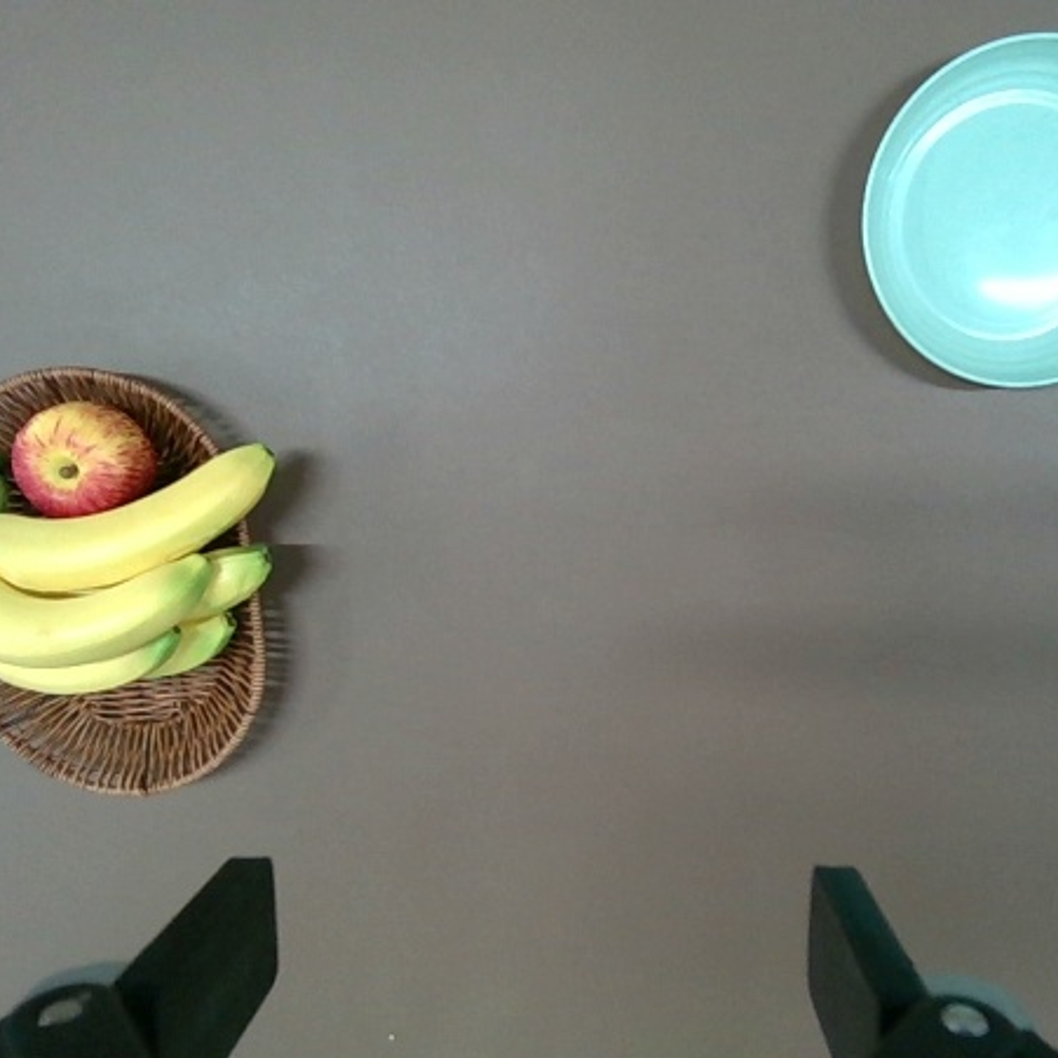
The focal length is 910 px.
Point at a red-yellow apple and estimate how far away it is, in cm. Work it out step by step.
Position in the image: (80, 458)
Opposite edges: (71, 401), (93, 512)
Size in pixels = √((93 - 71)² + (512 - 401)²) = 113 px
Physical size ≈ 6.5 cm
Depth = focal length · physical size / size in pixels = 910 · 6.5 / 113 = 52.3 cm
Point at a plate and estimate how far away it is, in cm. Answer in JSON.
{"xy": [1033, 188], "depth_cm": 54.8}
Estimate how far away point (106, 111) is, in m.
0.549
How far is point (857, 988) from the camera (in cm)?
12.0
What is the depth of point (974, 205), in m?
0.550
